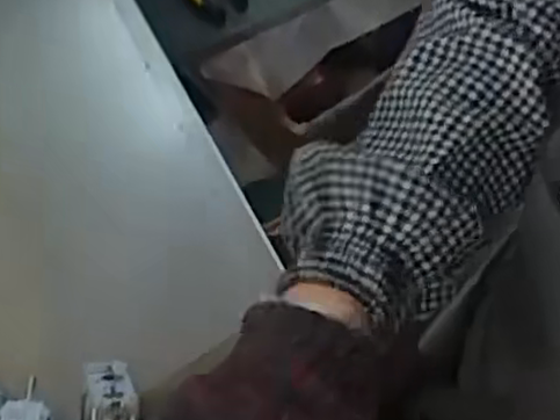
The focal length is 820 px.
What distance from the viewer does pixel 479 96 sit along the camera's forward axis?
34.0cm

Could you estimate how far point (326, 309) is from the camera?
0.995 feet

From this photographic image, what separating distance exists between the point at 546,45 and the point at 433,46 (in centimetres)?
4.7

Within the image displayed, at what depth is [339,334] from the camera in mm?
292

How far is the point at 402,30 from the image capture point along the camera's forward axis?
0.759 m

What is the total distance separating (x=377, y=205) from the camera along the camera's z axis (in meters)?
0.313

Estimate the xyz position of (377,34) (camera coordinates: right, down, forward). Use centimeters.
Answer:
(9.0, -16.2, 75.6)

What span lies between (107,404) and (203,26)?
1.104 feet

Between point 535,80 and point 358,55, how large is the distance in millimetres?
437

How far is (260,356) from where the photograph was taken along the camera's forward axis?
29.5cm

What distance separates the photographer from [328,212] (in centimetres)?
32.6

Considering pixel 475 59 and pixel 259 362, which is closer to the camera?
pixel 259 362

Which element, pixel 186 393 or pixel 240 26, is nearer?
pixel 186 393

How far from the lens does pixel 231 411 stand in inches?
11.16

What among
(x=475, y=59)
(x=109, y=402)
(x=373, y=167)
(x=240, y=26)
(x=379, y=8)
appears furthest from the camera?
(x=379, y=8)

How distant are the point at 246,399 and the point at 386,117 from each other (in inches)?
5.64

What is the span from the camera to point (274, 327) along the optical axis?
11.82 inches

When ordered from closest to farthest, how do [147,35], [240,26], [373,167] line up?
[373,167], [147,35], [240,26]

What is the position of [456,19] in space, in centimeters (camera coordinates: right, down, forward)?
(7.7, -8.3, 35.7)

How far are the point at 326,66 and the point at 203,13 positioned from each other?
0.149 meters

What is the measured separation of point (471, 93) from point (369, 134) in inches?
1.91

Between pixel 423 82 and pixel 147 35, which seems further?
pixel 147 35

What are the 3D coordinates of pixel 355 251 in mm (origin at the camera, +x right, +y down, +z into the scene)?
(29, 16, 313)
